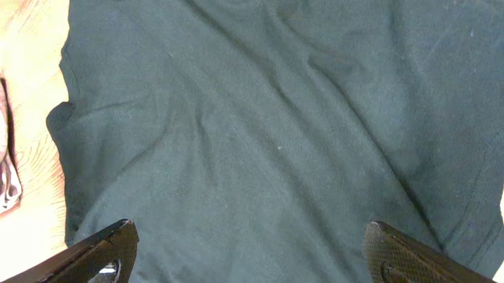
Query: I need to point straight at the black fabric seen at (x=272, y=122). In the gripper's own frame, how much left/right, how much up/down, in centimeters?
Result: 2.3 centimeters right, then 2.6 centimeters down.
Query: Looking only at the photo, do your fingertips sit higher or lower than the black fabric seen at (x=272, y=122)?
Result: Lower.
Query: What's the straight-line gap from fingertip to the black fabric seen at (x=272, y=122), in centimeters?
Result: 19.1 centimeters.
